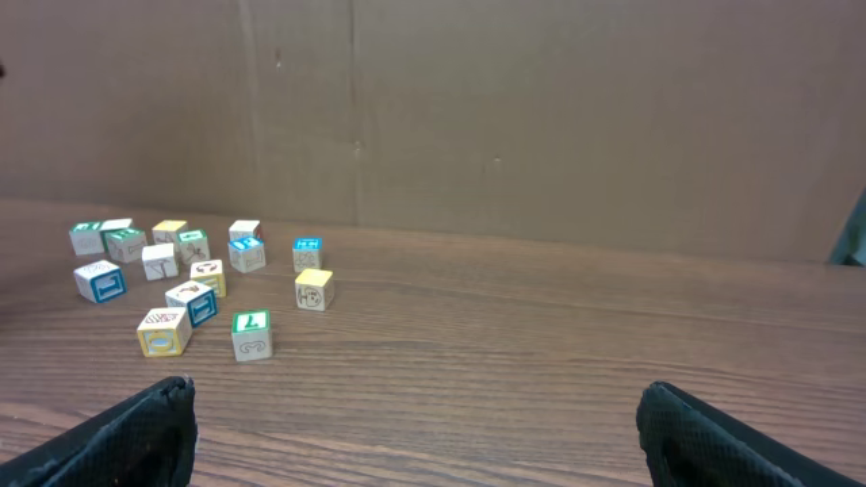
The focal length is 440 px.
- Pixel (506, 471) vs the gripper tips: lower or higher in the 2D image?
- lower
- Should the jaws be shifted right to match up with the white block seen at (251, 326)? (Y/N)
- N
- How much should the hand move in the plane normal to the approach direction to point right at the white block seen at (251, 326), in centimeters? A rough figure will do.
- left 15 cm / down 15 cm
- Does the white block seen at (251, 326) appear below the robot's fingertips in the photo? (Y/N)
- N
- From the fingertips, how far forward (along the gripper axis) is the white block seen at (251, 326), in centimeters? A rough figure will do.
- 23 cm
